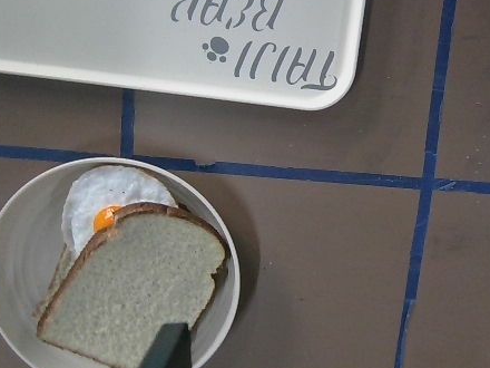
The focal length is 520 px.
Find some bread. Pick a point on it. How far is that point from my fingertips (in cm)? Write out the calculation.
Where the fingertips would meet: pixel (344, 330), depth: about 16.0 cm
Bread: pixel (144, 271), depth: about 39.5 cm
Ahead = object depth - fingertip depth = 39.5 - 16.0 = 23.5 cm
Right of the fingertips: about -13.5 cm
Down from the fingertips: about 4.0 cm
Total distance = sqrt(ahead^2 + right^2 + down^2) = sqrt(23.5^2 + (-13.5)^2 + 4.0^2) = 27.4 cm
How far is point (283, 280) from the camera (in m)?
0.44
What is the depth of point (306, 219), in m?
0.43
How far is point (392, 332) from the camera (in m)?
0.45
